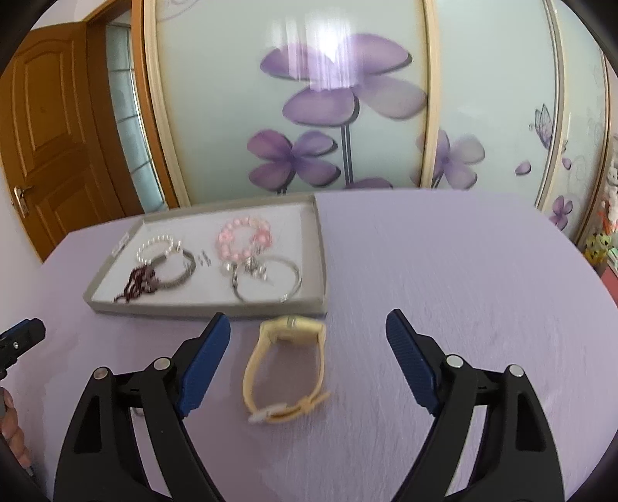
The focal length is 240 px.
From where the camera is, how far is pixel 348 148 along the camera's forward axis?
65.7 centimetres

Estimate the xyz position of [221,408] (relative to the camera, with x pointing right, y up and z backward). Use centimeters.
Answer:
(-6.3, -11.5, -13.8)

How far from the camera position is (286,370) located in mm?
164

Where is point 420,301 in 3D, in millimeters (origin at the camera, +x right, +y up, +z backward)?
(106, -48, -203)

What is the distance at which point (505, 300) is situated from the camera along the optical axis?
185 mm

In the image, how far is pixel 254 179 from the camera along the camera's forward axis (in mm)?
711

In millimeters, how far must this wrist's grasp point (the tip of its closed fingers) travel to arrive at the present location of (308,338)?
45

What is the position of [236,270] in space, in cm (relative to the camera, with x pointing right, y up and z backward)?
(-7.9, -2.1, -25.2)

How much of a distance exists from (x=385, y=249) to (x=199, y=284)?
213mm

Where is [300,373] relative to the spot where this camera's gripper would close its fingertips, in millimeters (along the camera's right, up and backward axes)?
(-7, -55, -32)

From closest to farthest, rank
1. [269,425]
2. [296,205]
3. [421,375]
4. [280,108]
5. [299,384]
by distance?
[421,375]
[269,425]
[299,384]
[296,205]
[280,108]

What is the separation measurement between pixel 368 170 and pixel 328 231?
486 millimetres

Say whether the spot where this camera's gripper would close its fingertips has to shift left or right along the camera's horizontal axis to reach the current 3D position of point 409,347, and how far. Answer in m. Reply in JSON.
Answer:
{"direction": "right", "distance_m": 0.039}

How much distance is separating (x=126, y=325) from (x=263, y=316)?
0.16m

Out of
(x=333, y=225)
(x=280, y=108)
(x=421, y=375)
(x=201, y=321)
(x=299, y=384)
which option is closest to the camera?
(x=421, y=375)

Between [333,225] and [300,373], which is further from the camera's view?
[333,225]

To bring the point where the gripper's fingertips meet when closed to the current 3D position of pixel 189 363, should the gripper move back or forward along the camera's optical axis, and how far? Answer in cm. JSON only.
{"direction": "back", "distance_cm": 5.8}

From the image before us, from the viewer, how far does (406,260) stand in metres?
0.25

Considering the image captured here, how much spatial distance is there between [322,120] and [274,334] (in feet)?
2.02

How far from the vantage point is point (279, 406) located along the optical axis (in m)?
0.12

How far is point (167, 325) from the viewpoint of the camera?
0.20 m

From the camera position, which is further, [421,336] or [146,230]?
[146,230]

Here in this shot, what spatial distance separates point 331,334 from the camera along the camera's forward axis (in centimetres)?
18.7

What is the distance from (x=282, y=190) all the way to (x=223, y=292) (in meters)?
0.56

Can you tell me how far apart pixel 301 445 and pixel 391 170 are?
748 mm

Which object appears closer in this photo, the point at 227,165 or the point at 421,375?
the point at 421,375

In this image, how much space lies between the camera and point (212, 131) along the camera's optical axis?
60.2cm
